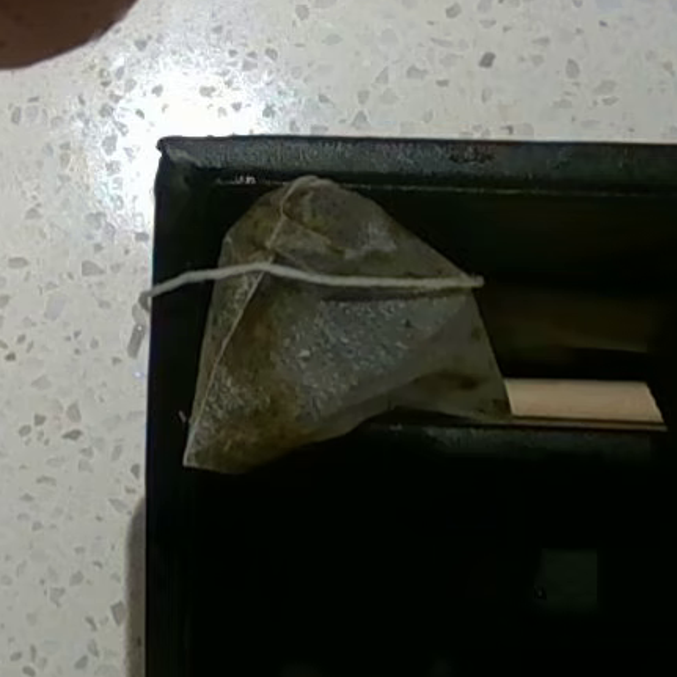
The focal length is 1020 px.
What's the tea bag's width? -> 3.6 centimeters
